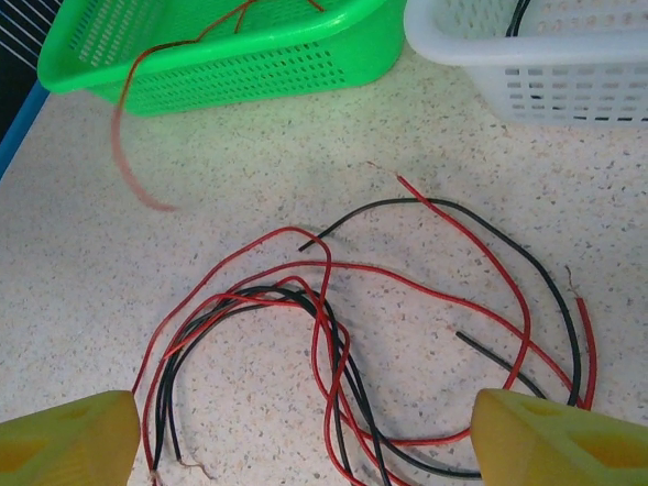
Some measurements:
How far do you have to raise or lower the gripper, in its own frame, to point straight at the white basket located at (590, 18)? Up: 0.087 m.
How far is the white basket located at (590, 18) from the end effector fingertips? Approximately 0.326 m.
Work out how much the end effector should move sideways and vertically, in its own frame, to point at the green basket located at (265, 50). Left: 0.025 m / up: 0.067 m.
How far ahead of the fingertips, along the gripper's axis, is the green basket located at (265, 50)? Approximately 0.267 m.
